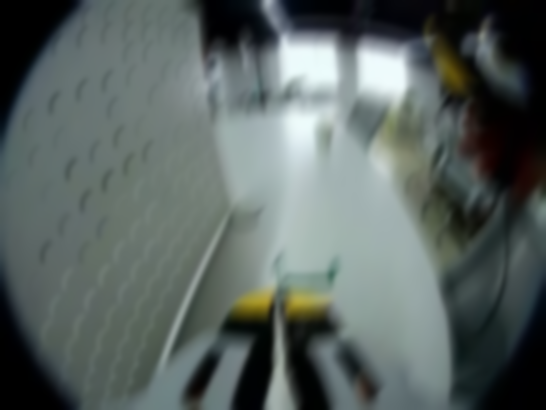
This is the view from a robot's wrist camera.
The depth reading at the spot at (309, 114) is 1.13 m.
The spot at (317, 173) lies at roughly 0.43 m from the camera.
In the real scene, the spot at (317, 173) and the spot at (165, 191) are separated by 0.35 m, point to point.
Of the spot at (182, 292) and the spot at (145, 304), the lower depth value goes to the spot at (145, 304).
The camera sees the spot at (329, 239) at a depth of 0.27 m.
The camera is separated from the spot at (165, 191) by 0.16 m.
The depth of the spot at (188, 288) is 0.20 m.
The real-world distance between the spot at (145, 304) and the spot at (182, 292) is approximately 0.06 m.
